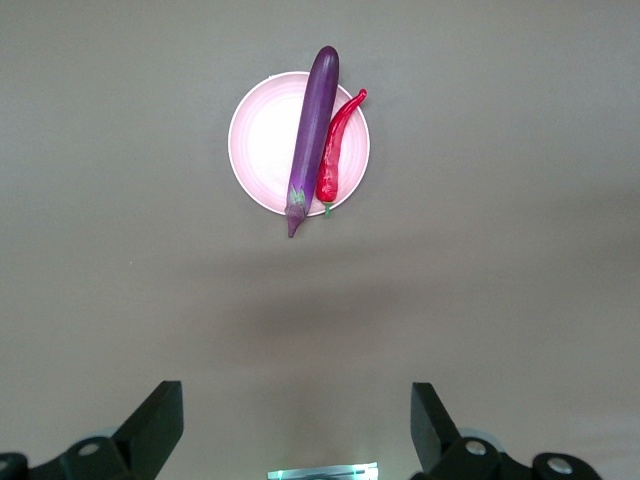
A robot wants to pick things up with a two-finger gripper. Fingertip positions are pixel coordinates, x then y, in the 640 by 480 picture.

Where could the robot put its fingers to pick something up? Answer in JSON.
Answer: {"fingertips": [[288, 137], [348, 155]]}

